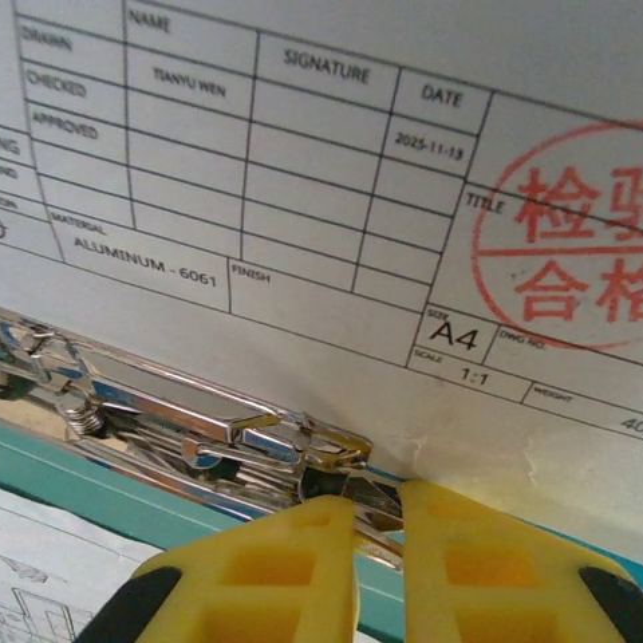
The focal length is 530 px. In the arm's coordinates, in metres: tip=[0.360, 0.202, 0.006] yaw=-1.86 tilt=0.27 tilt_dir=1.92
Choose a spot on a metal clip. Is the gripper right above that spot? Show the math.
Metal clip: at (227, 449)
Where the gripper would land: (378, 509)
Error right in the picture ~ -0.027 m
Error up in the picture ~ 0.012 m
Picture right, in the arm's axes = (cos(yaw), sin(yaw)) = (cos(-1.86), sin(-1.86)) = (-0.285, -0.958)
Picture up, in the arm's axes = (-sin(yaw), cos(yaw)) = (0.958, -0.285)
Move = error right * picture right + error up * picture up = -0.027 * (-0.285, -0.958) + 0.012 * (0.958, -0.285) = (0.019, 0.022) m
New position = tip + move = (0.360, 0.202) + (0.019, 0.022) = (0.379, 0.224) m
Distance to move = sqrt(0.019**2 + 0.022**2) = 0.029 m
Lined up (within 0.02 m)? 0.029 >= 0.02, so no
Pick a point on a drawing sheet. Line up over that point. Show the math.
Drawing sheet: at (485, 235)
Where the gripper would land: (378, 509)
Error right in the picture ~ 0.012 m
Error up in the picture ~ 0.057 m
Picture right, in the arm's axes = (cos(yaw), sin(yaw)) = (cos(-1.86), sin(-1.86)) = (-0.285, -0.958)
Picture up, in the arm's axes = (-sin(yaw), cos(yaw)) = (0.958, -0.285)
Move = error right * picture right + error up * picture up = 0.012 * (-0.285, -0.958) + 0.057 * (0.958, -0.285) = (0.051, -0.028) m
New position = tip + move = (0.360, 0.202) + (0.051, -0.028) = (0.411, 0.174) m
Distance to move = sqrt(0.051**2 + (-0.028)**2) = 0.058 m
Lined up before the move (within 0.02 m)? 0.058 >= 0.02, so no
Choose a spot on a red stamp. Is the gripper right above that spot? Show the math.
Red stamp: at (616, 233)
Where the gripper would land: (378, 509)
Error right in the picture ~ 0.024 m
Error up in the picture ~ 0.058 m
Picture right, in the arm's axes = (cos(yaw), sin(yaw)) = (cos(-1.86), sin(-1.86)) = (-0.285, -0.958)
Picture up, in the arm's axes = (-sin(yaw), cos(yaw)) = (0.958, -0.285)
Move = error right * picture right + error up * picture up = 0.024 * (-0.285, -0.958) + 0.058 * (0.958, -0.285) = (0.049, -0.040) m
New position = tip + move = (0.360, 0.202) + (0.049, -0.040) = (0.409, 0.162) m
Distance to move = sqrt(0.049**2 + (-0.040)**2) = 0.063 m
Lined up (within 0.02 m)? 0.063 >= 0.02, so no
